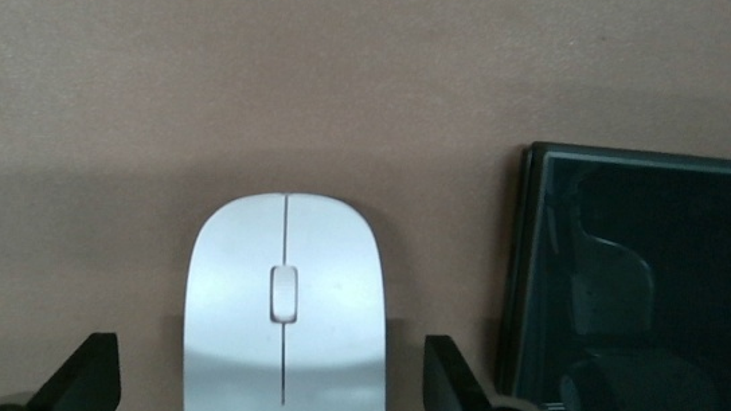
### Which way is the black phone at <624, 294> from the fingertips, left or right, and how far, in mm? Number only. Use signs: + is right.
100

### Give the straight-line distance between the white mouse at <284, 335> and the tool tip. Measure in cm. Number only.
3.2

